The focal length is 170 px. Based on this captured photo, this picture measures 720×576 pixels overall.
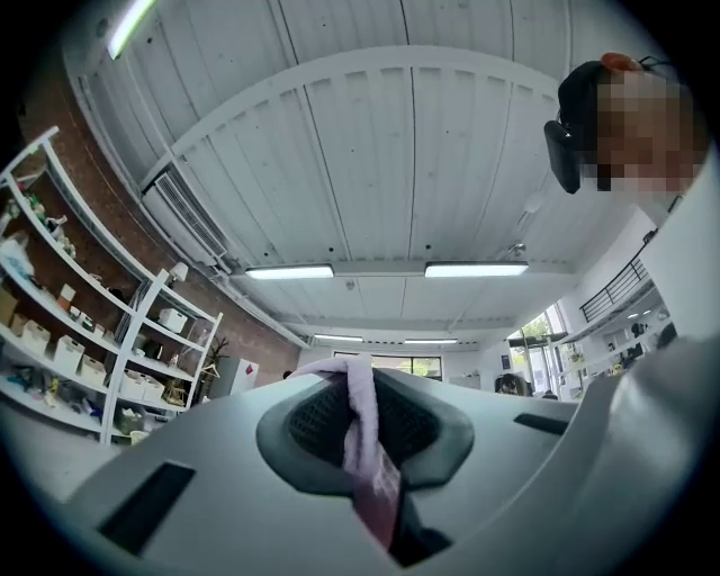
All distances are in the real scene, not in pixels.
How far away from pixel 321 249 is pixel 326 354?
5.351 m

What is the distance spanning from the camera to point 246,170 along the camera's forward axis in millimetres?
1473

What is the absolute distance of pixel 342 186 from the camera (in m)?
1.651

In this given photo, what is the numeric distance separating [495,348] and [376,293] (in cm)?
584.2

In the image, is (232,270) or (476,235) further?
(232,270)

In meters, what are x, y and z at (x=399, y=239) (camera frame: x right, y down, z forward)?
(0.490, -0.595, 2.182)

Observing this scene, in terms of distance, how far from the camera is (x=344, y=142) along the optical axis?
127.8 cm

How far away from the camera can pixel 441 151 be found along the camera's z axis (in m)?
1.247

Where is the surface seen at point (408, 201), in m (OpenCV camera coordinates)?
(0.506, -0.905, 1.736)

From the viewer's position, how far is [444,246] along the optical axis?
7.237ft

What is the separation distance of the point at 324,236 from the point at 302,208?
492mm

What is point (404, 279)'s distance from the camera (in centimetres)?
288.2

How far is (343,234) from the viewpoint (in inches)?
86.81

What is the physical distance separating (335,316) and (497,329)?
454.4 centimetres

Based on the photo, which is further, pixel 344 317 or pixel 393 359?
pixel 393 359

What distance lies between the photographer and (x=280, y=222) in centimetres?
208.7

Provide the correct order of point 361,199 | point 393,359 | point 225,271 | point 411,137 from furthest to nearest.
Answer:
1. point 393,359
2. point 225,271
3. point 361,199
4. point 411,137
